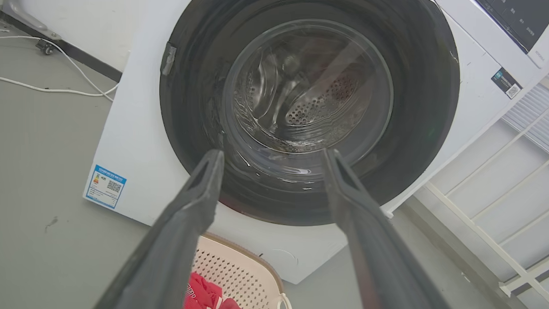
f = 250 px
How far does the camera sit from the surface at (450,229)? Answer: About 1.833 m.
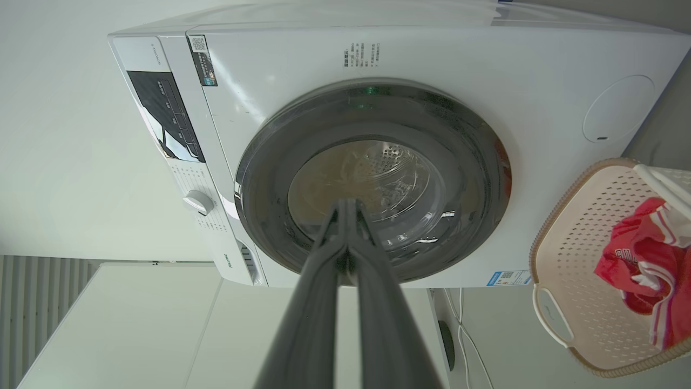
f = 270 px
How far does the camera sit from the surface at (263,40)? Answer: About 0.342 m.
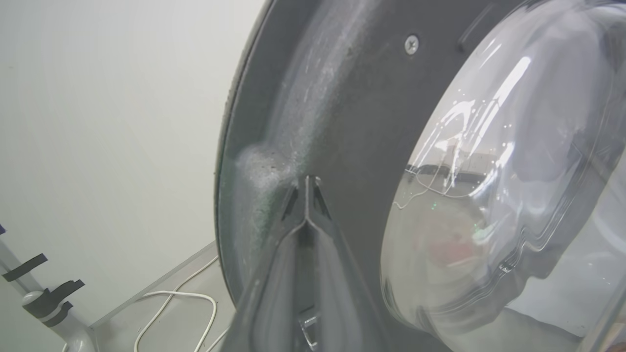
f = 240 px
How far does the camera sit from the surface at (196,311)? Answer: About 0.748 m.
